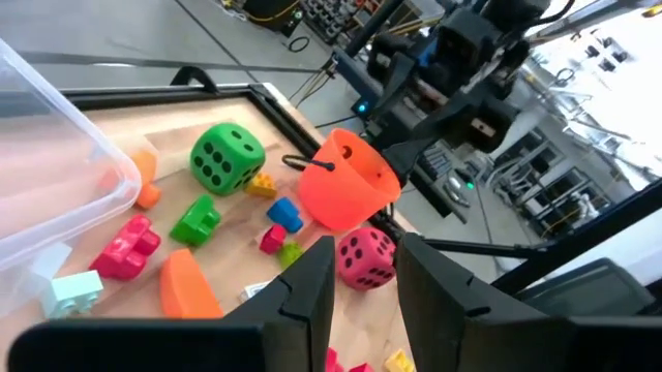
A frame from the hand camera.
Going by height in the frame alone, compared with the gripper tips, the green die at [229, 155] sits higher.
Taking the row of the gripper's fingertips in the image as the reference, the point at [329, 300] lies below it.
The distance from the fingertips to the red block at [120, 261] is 292 millimeters.
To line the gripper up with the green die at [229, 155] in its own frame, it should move 157 millimeters to the left and 60 millimeters down.
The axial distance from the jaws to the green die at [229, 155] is 357 millimeters.
